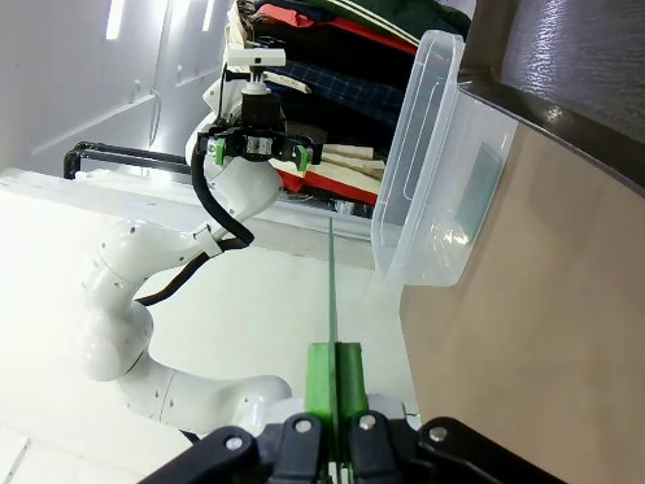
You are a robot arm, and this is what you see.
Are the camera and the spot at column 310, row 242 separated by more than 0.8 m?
Yes.
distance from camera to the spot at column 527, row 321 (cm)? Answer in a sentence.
The range from the camera to the spot at column 527, row 321 is 41.0 cm.
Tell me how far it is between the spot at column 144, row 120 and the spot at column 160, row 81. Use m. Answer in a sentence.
As the crow flies, the spot at column 144, row 120 to the spot at column 160, row 81 is 0.492 m.
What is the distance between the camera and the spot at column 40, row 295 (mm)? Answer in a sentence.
Relative to the camera, the spot at column 40, row 295 sits at a depth of 2038 mm.
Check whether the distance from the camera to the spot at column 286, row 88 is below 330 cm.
Yes.
